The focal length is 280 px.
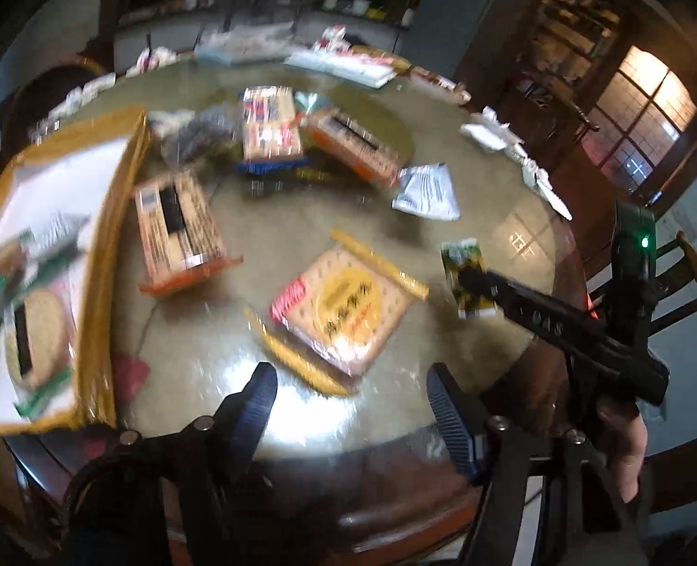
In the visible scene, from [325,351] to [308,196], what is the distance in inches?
7.47

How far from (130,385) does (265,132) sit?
0.245 m

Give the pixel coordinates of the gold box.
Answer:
(103, 267)

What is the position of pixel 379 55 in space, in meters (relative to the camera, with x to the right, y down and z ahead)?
(0.096, -0.738, 0.689)

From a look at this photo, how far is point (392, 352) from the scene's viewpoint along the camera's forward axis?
0.717ft

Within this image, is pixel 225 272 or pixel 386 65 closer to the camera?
pixel 225 272

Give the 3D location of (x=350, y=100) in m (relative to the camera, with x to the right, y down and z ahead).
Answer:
(0.002, -0.317, 0.415)

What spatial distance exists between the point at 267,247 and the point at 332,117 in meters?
0.150

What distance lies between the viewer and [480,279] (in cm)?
19.1

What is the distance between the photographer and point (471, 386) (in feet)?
0.718

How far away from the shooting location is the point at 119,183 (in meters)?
0.159

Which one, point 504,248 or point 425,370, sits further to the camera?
point 504,248

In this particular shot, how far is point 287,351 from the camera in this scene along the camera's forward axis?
0.171 m

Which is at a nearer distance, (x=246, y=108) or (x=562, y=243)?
(x=246, y=108)

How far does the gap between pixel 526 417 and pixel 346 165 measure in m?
0.321

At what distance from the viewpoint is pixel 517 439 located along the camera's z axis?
63 millimetres

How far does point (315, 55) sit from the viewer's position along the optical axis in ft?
1.644

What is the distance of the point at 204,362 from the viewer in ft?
0.573
